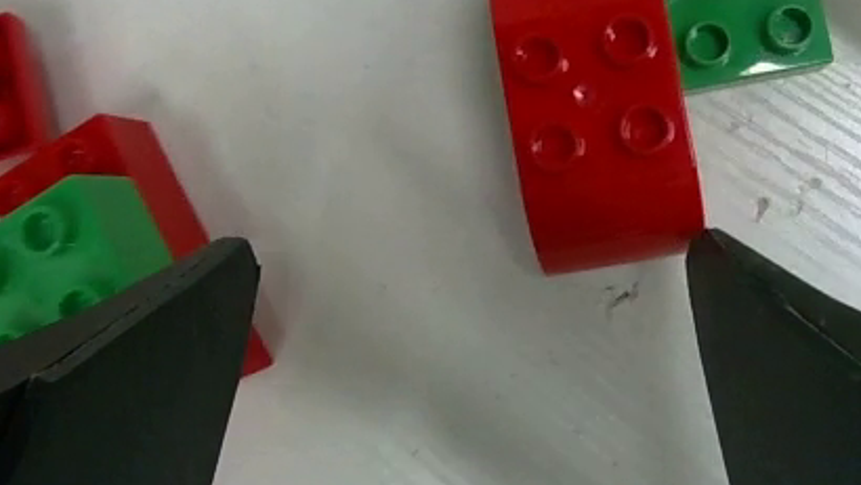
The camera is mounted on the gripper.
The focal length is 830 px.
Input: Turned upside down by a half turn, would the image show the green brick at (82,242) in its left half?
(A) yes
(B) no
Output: (B) no
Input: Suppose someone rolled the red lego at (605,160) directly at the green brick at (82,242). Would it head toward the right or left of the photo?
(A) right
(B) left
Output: (B) left
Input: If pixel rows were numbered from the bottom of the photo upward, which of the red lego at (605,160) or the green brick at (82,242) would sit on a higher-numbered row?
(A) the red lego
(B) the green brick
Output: (A) the red lego
